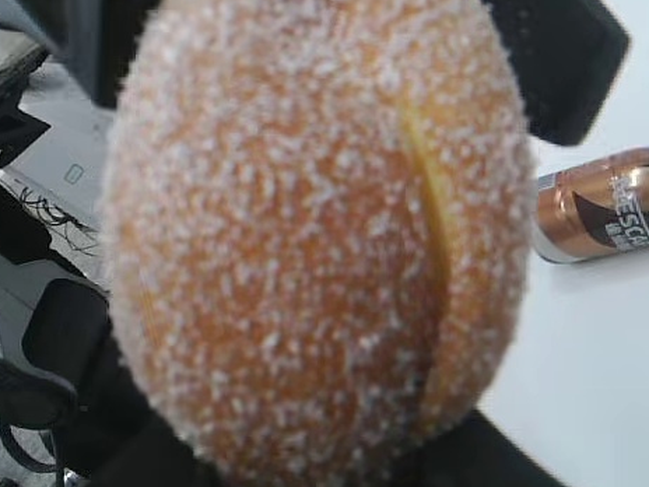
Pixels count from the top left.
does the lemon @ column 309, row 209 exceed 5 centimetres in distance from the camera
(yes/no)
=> I can't answer that: there isn't a lemon in the photo.
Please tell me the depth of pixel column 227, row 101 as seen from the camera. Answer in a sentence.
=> The camera is 7.0 centimetres from pixel column 227, row 101.
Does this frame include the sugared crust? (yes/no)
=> Yes.
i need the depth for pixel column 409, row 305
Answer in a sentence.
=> It's about 7.3 centimetres away.
